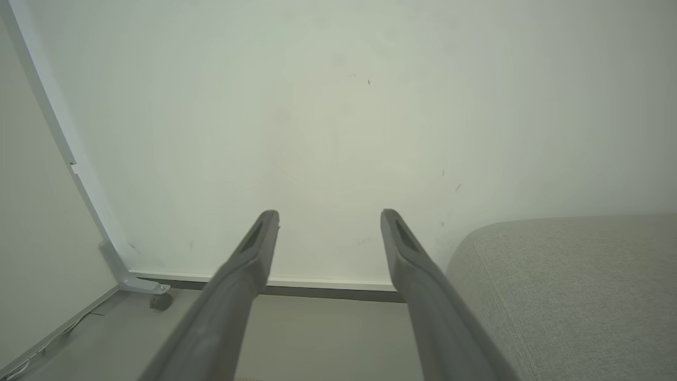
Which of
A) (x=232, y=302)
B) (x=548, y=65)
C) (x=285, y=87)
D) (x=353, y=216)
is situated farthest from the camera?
(x=353, y=216)

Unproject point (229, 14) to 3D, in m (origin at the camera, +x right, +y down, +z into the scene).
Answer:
(-0.228, -0.407, 0.523)

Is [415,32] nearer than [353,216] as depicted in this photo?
Yes

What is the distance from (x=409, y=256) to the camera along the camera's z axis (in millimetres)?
86

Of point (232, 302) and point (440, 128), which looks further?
point (440, 128)

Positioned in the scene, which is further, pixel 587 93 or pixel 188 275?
pixel 188 275

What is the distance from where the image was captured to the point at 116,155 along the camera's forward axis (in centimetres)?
74.8

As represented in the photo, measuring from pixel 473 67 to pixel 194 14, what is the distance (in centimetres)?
58.3

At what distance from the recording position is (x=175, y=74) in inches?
23.83

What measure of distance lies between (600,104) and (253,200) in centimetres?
77.5

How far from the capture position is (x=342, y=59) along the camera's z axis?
516 mm

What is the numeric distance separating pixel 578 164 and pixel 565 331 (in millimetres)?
412

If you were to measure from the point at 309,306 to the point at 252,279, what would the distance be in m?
0.756

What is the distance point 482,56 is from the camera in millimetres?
462

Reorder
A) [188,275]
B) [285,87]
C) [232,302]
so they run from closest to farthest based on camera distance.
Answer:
[232,302], [285,87], [188,275]

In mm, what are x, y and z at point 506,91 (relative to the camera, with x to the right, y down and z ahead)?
(314, -223, 476)

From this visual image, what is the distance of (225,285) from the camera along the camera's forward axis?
7.5 cm

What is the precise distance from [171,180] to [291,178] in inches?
14.78

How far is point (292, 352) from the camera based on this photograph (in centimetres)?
65.6

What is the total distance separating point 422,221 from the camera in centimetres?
62.6

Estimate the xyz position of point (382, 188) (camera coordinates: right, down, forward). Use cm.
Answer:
(10.3, -5.2, 61.4)

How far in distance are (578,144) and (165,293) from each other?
3.870ft

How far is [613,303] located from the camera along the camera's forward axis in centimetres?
25.2
